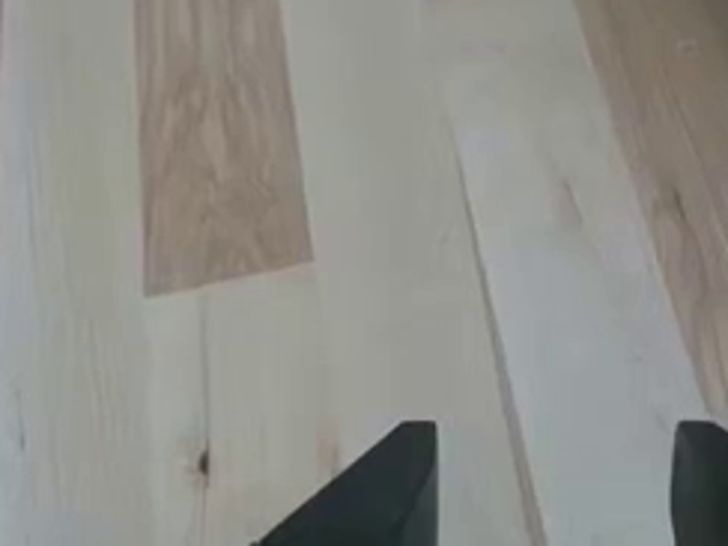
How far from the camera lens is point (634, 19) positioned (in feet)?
0.912

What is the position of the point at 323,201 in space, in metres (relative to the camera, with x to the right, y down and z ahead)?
(-0.010, -0.020, 0.268)

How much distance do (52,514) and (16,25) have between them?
0.172 metres

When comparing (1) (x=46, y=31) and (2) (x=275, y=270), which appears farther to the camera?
(1) (x=46, y=31)

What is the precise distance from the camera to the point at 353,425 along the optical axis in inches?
9.16

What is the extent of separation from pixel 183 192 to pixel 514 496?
13.0cm

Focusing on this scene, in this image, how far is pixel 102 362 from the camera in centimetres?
25.7

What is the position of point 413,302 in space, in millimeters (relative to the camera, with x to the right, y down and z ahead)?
(13, 8, 246)

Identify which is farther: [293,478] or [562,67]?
[562,67]

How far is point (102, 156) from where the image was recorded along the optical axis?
0.293 meters

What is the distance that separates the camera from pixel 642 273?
0.236 meters

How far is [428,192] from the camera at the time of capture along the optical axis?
26.2 centimetres

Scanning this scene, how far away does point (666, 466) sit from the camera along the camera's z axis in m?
0.211

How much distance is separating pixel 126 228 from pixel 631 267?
0.460 feet

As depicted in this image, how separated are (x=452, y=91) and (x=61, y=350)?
13.0cm

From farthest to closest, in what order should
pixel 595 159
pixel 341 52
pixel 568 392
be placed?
pixel 341 52
pixel 595 159
pixel 568 392

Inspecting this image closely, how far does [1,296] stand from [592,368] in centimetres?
16.2

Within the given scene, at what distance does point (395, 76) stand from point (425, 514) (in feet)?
0.708

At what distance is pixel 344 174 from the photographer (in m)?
0.271

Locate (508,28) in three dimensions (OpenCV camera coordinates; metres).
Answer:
(0.044, -0.074, 0.286)

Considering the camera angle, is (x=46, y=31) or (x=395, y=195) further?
(x=46, y=31)

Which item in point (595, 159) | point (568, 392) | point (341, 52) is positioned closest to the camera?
point (568, 392)

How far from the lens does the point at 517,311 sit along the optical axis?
239mm
